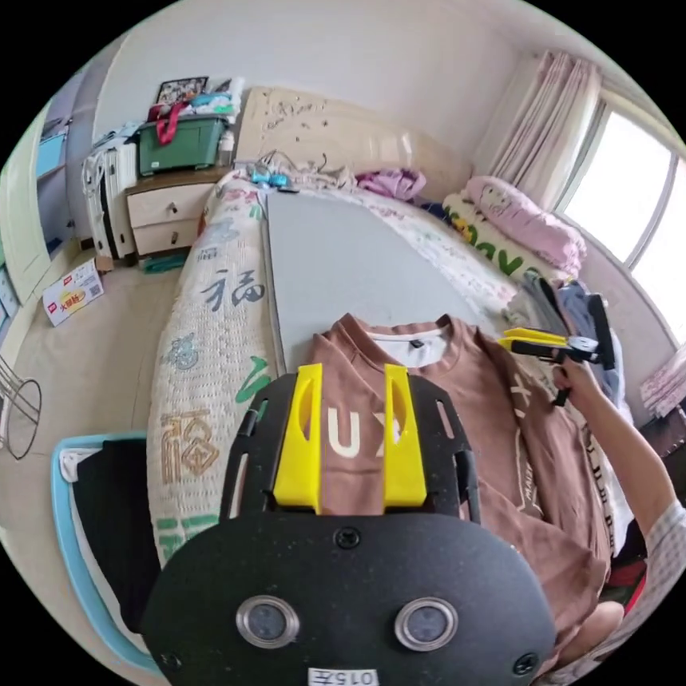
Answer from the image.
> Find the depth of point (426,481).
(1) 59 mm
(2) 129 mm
1
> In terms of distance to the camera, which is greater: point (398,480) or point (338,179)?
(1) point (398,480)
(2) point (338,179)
2
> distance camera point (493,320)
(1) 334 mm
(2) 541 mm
2
